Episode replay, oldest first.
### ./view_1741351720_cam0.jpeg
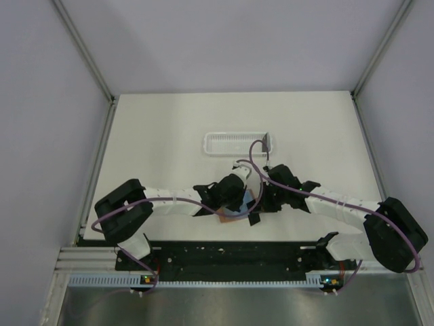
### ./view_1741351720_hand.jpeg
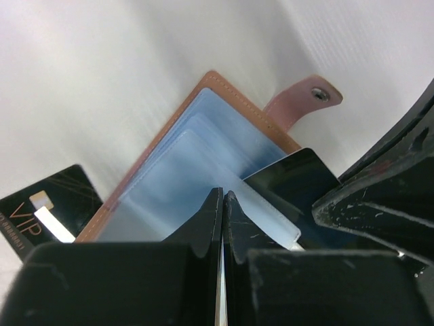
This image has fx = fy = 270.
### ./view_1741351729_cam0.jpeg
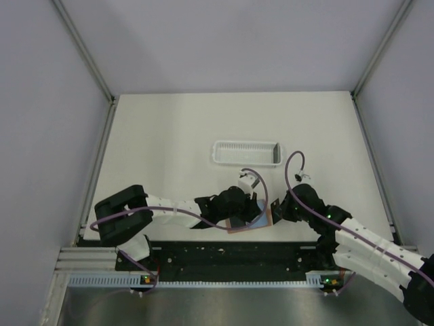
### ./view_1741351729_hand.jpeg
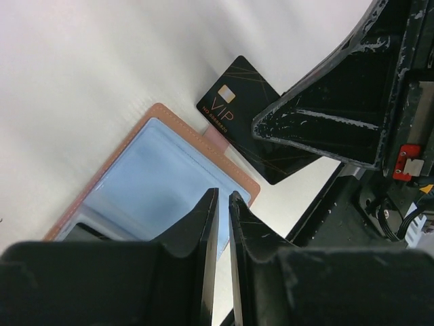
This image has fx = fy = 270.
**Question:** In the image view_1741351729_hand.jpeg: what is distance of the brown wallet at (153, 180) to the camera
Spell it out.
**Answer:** Seventeen centimetres

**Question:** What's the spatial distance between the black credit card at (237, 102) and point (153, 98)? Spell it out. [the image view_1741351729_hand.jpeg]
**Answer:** Six centimetres

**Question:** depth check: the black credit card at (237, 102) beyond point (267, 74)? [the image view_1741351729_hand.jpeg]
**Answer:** No

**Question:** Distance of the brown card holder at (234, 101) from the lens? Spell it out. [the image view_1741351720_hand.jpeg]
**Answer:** Sixteen centimetres

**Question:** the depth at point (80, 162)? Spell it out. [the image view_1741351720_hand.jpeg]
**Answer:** Fifteen centimetres

